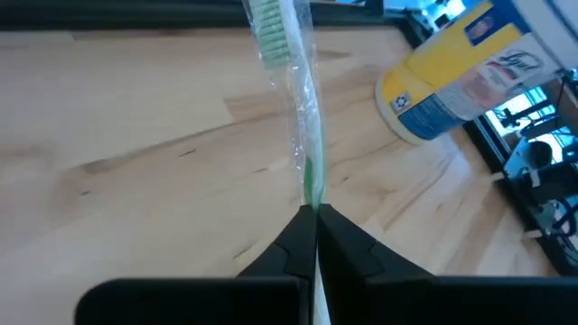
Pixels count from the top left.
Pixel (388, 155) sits 344 mm from the camera.
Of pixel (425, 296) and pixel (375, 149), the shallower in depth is pixel (425, 296).
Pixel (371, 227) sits 282 mm from the camera.
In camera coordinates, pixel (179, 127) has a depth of 214 mm.
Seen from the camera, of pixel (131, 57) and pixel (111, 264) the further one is pixel (131, 57).
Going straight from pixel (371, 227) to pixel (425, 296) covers 256 mm.
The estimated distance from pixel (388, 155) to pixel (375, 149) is 22 mm.
